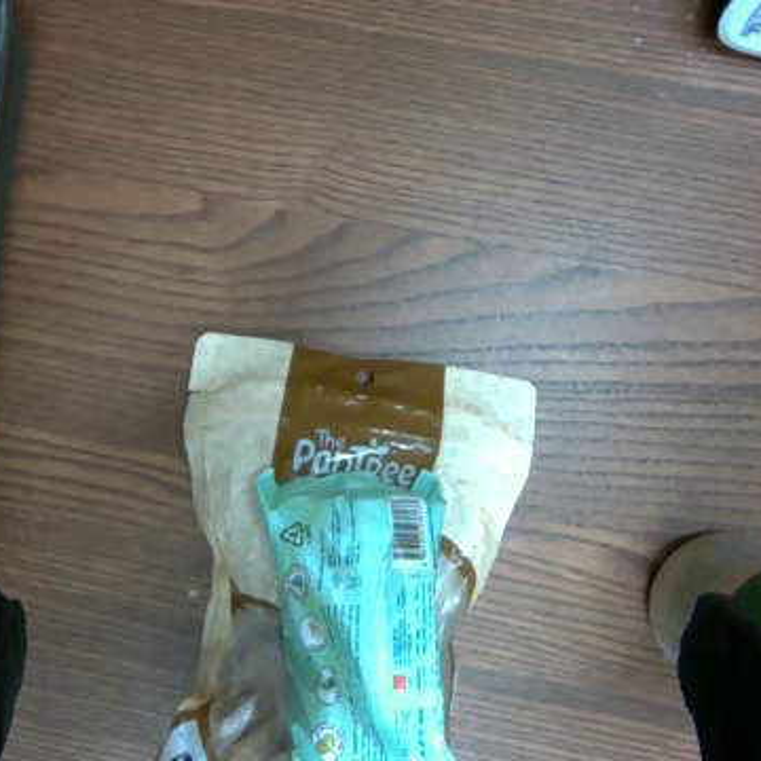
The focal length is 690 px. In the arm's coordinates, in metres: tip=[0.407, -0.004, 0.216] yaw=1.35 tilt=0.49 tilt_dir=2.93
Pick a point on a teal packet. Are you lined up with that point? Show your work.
Teal packet: at (354, 527)
Where the gripper would land: (344, 483)
Gap right in the image ≈ 0.004 m
Gap up in the image ≈ -0.015 m
Image right, in the arm's axes = (cos(yaw), sin(yaw)) = (cos(1.35), sin(1.35)) = (0.219, 0.976)
Image up, in the arm's axes = (-sin(yaw), cos(yaw)) = (-0.976, 0.219)
Move = gap right × image right + gap up × image up = 0.004 × (0.219, 0.976) + (-0.015) × (-0.976, 0.219) = (0.016, 0.001) m
Target = tip + move = (0.407, -0.004) + (0.016, 0.001) = (0.423, -0.003) m
Length of the move = √(0.016² + 0.001²) = 0.016 m
Lined up (within 0.02 m)? 0.016 < 0.02, so yes
